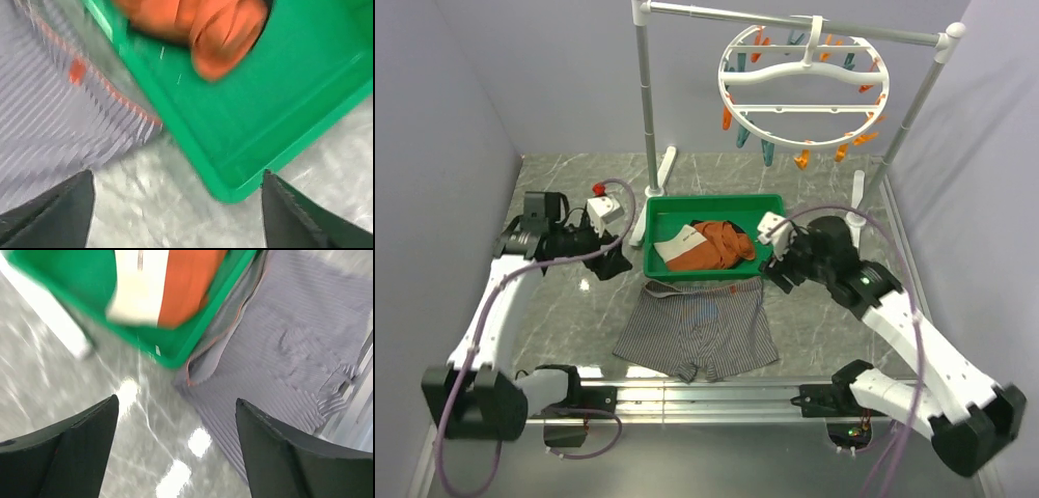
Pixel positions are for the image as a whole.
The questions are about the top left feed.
What is the projected distance from the fingertips to the green tray at pixel (312, 64) along the approach direction? A rough figure will do. Reply in plain English.
About 9 inches along the axis.

Could you work out how far sideways the hand must move to line up with the green tray at pixel (312, 64)? A rough figure will do. Reply in plain English.
Looks like 5 inches right.

